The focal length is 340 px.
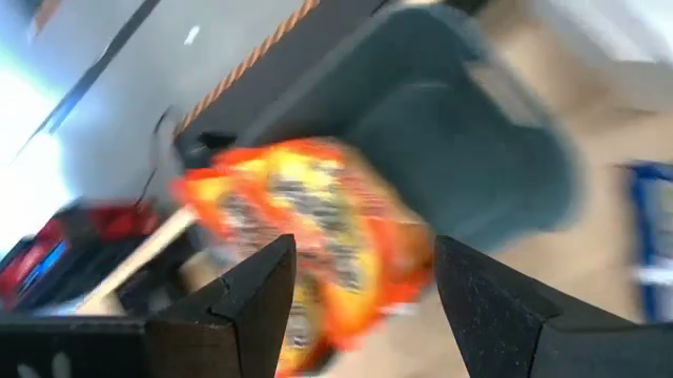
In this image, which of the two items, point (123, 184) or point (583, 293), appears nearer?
point (583, 293)

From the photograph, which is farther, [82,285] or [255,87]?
[82,285]

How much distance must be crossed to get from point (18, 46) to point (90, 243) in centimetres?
151.3

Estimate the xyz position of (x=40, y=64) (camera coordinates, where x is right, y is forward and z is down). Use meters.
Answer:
(-1.516, 1.714, -0.649)

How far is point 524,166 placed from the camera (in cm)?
22.8

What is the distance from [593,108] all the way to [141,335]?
10.53 inches

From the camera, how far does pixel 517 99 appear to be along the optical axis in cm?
23.0

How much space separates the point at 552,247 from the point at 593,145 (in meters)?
0.071

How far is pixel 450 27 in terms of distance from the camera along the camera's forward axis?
0.183 meters

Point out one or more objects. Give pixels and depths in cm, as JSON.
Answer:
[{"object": "orange noodle packet", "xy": [314, 242], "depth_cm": 17.5}]

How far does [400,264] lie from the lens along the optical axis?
191 millimetres

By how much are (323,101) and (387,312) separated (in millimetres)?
130

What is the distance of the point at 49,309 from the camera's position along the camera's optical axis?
1125 mm

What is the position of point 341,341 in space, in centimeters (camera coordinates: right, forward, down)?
(0.1, 16.4, 7.2)

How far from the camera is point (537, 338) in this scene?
60 mm

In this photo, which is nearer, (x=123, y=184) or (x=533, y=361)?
(x=533, y=361)

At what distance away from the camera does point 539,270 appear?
226 millimetres

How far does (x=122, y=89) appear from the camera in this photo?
4.961ft
